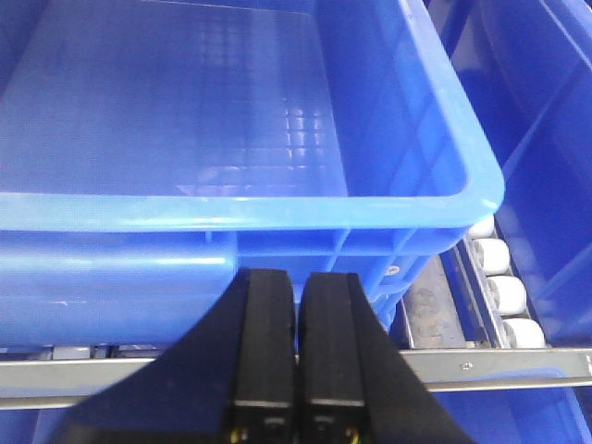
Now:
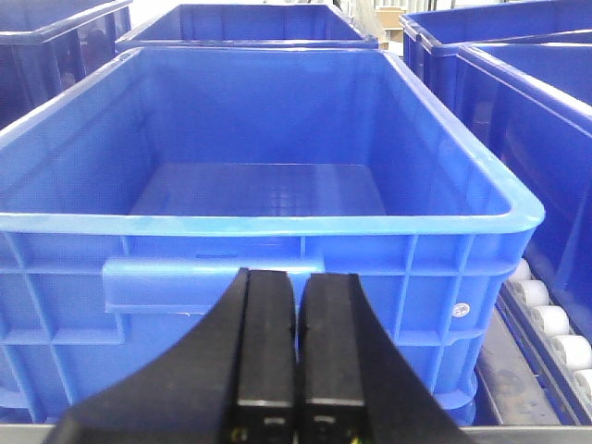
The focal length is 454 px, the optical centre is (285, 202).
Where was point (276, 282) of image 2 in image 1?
on the gripper
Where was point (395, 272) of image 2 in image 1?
[321, 252]
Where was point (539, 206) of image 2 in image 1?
[500, 181]
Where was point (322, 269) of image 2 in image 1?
[233, 260]
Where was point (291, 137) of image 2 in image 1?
out of view
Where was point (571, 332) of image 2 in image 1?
[494, 235]
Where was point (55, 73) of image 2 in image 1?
out of view
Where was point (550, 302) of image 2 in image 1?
hidden
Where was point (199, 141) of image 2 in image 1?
out of view
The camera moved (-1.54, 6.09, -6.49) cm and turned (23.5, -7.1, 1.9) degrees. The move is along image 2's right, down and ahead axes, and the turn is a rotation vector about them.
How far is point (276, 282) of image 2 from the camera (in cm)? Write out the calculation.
Match in image 1: it moves with the camera, so can't triangulate
Estimated depth ≈ 11.4 cm
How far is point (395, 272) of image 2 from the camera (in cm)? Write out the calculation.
Match in image 1: (321, 252)
Lens distortion: small
Corrected for the turn = (321, 252) rotated by (-23.5, 7.1, -1.9) degrees = (394, 463)
Disparity in y = 463 − 272 = 191 px
Pixels from centre = 463 − 202 = 261 px
Depth = (focal length × move down − pixels from centre × move ahead) / disparity = (454 × 6.09 − 261 × (-6.49)) / 191 = (2764.86 − (-1693.89)) / 191 = 4458.75 / 191 = 23.3 cm
